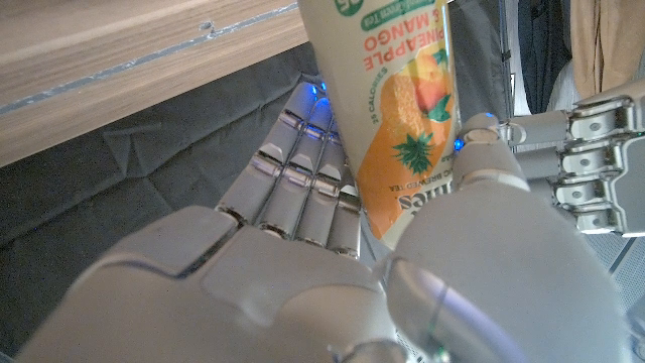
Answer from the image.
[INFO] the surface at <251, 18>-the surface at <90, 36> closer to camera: surface at <90, 36>
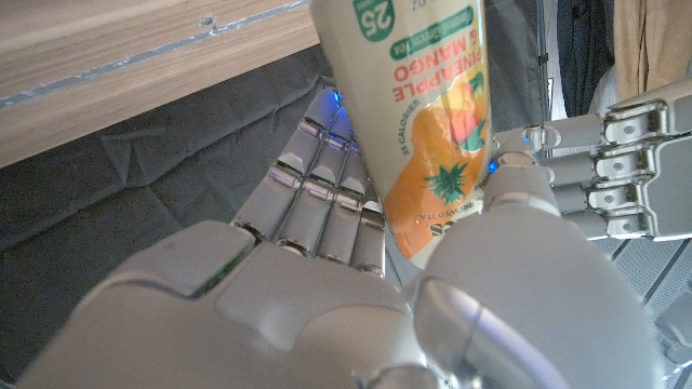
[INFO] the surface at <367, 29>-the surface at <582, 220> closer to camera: surface at <367, 29>
